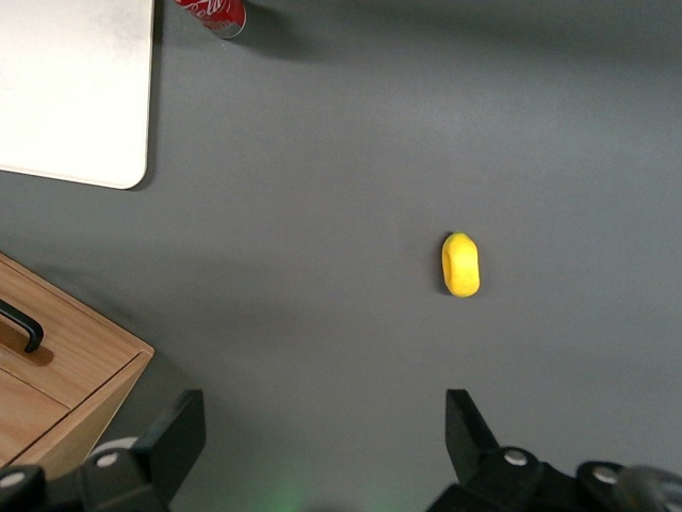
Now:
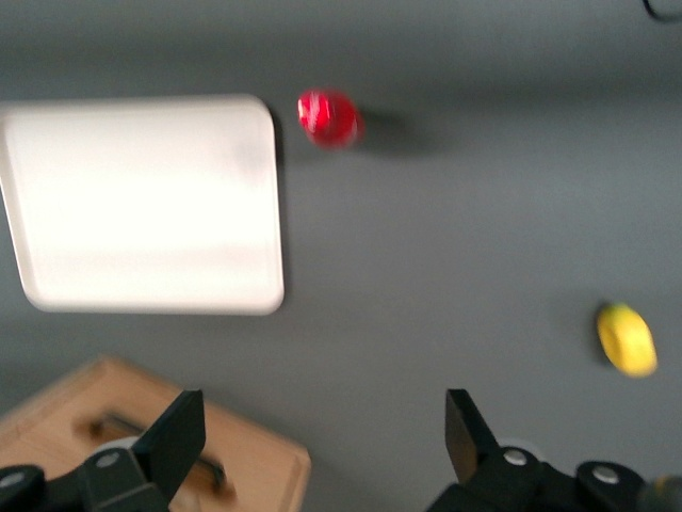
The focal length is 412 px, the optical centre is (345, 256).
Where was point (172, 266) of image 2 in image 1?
[31, 127]
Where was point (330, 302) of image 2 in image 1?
[192, 191]
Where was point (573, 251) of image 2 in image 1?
[426, 176]
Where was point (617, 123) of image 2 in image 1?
[475, 60]
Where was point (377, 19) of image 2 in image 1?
out of view
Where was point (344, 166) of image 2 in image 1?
[222, 54]
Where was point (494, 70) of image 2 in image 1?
out of view
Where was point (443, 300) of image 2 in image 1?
[302, 205]
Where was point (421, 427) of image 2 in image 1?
[267, 333]
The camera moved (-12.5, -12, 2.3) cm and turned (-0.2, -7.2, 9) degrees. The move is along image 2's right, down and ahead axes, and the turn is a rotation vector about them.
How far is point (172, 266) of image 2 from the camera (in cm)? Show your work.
In image 1: (31, 127)
Lens distortion: small
Corrected for the turn = (31, 127) rotated by (0.2, 7.2, -9) degrees = (91, 179)
Shift in y = 179 - 266 = -87 px
Pixels from centre = 179 - 256 = -77 px
Depth = (focal length × move down - pixels from centre × move ahead) / shift = (412 × (-12) - (-77) × 2.3) / (-87) = (-4944 - (-177.1)) / (-87) = -4766.9 / (-87) = 54.8 cm
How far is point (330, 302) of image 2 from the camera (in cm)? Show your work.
In image 1: (192, 191)
Lens distortion: small
Corrected for the turn = (192, 191) rotated by (0.2, 7.2, -9) degrees = (240, 212)
Shift in x = 240 - 330 = -90 px
Pixels from centre = 240 - 345 = -105 px
Depth = (focal length × move right - pixels from centre × move ahead) / shift = (412 × (-12.5) - (-105) × 2.3) / (-90) = (-5150 - (-241.5)) / (-90) = -4908.5 / (-90) = 54.5 cm
